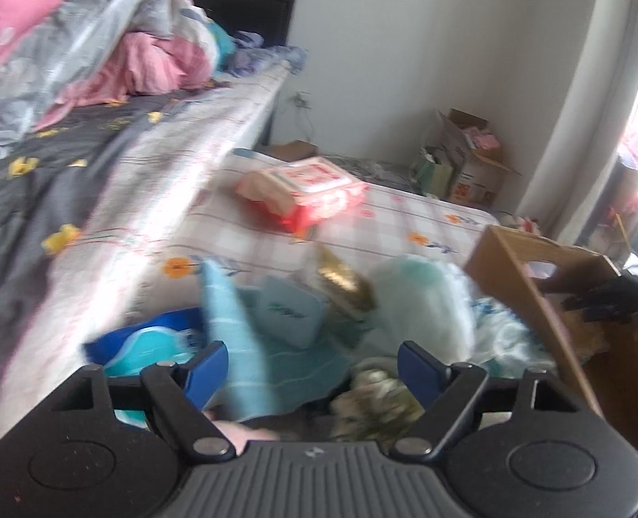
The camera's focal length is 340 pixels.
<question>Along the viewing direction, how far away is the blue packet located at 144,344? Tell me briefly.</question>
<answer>Looks like 23.7 cm.</answer>
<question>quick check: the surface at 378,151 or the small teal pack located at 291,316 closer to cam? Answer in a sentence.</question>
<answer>That would be the small teal pack located at 291,316.</answer>
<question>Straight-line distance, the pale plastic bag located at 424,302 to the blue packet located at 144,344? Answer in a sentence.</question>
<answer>The distance is about 22.8 cm.</answer>
